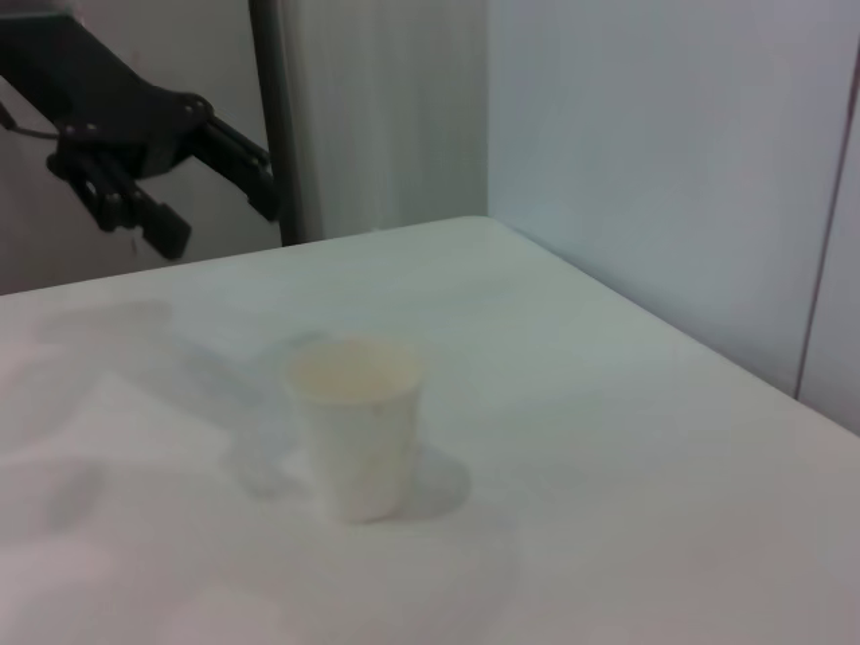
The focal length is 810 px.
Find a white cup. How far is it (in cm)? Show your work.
Pixel: (354, 389)
Edge pixels: (354, 339), (354, 522)
Size in the image = 522 − 339 = 183 px
True size ≈ 9.8 cm
Depth = focal length × true size ÷ size in the image = 810 × 9.8 ÷ 183 = 43.4 cm
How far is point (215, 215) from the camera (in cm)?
210.3
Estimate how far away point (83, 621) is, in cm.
38.2
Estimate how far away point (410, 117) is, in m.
1.345
